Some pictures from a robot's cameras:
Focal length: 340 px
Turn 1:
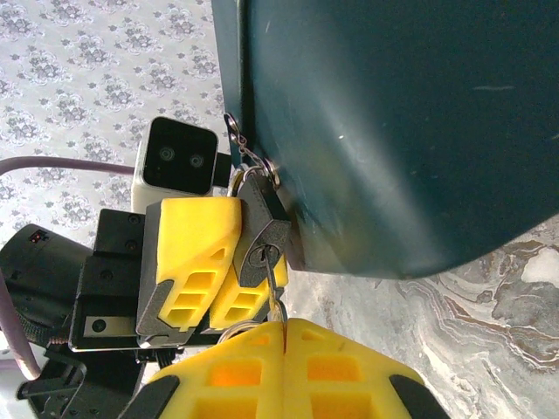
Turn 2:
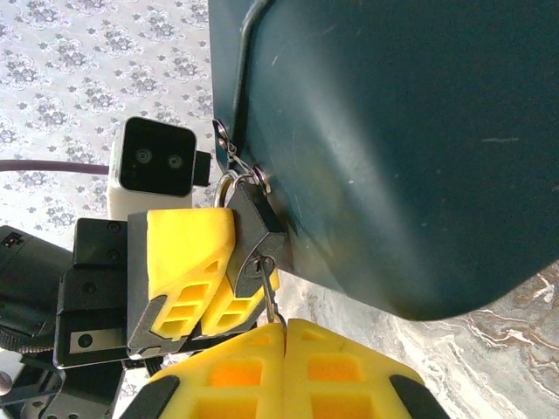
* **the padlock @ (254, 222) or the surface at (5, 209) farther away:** The surface at (5, 209).
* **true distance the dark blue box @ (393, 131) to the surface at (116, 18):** 762 millimeters.
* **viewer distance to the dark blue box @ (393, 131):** 53 millimeters.
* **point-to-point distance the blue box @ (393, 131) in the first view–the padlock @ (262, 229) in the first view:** 67 millimeters.
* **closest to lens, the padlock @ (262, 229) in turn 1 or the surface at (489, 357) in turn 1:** The padlock @ (262, 229) in turn 1.
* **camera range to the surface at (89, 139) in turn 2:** 633 millimeters.
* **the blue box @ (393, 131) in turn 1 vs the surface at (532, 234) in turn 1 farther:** The surface at (532, 234) in turn 1.
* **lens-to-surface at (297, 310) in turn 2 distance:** 385 millimeters.
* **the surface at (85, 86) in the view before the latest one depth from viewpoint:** 626 millimeters.
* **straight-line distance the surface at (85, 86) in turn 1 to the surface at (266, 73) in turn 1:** 682 millimeters.
